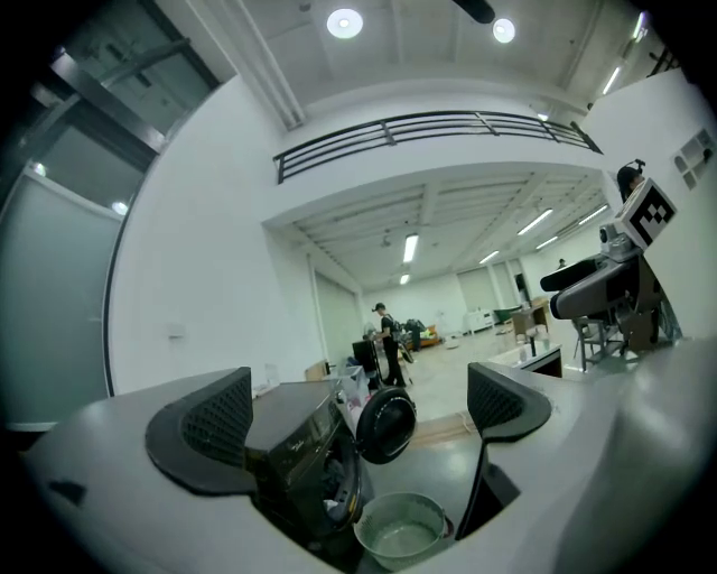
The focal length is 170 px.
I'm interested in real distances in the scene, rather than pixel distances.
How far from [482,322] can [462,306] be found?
979mm

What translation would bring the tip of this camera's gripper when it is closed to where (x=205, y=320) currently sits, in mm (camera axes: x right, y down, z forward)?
(-1020, 169, 746)

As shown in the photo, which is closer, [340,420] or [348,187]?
[340,420]

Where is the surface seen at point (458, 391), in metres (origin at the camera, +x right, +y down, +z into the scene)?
(1.484, 1.634, 2.153)

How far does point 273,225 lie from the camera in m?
1.78

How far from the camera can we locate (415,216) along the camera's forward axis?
2591mm

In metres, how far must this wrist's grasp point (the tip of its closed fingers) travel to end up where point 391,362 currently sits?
3.47

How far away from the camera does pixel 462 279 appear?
5729mm

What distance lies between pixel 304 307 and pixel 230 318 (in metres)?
1.19

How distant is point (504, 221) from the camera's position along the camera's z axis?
2746 mm

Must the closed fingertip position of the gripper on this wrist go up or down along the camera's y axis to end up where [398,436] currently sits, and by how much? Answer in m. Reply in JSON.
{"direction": "down", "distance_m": 0.838}

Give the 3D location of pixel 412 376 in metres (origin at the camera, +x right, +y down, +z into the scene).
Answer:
(1.139, 2.036, 3.471)

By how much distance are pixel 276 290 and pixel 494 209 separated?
3.84m

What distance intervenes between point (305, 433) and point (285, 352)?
135.7 cm

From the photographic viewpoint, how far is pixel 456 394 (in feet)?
6.91

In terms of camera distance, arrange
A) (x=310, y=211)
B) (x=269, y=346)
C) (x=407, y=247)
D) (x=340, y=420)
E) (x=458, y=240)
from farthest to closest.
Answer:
(x=458, y=240), (x=407, y=247), (x=310, y=211), (x=269, y=346), (x=340, y=420)

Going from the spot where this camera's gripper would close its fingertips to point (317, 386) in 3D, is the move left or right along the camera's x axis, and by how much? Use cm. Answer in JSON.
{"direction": "left", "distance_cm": 23.1}

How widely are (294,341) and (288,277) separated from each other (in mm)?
785

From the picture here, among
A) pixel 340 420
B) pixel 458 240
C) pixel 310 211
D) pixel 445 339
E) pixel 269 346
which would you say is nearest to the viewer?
pixel 340 420

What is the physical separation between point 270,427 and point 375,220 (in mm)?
2658

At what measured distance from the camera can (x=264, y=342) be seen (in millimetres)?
1353

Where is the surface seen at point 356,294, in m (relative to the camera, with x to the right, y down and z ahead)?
(-0.190, 0.306, 6.049)

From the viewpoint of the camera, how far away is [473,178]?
1.84 m

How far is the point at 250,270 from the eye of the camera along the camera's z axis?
1385 millimetres

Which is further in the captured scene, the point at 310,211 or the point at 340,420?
the point at 310,211

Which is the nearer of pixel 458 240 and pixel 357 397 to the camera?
pixel 357 397

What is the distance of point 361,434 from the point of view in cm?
70.4
